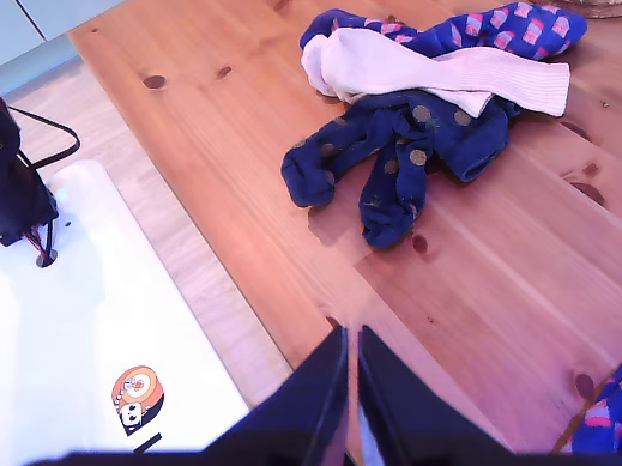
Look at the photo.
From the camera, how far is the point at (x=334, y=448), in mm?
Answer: Maybe 105 millimeters.
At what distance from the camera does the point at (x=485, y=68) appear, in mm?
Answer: Looks like 485 millimeters.
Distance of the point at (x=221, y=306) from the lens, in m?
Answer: Roughly 0.453 meters from the viewpoint.
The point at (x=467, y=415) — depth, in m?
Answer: It's 0.358 meters away.
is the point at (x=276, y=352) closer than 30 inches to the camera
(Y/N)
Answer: Y
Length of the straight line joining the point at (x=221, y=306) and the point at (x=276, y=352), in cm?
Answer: That's roughly 6.7 centimeters.
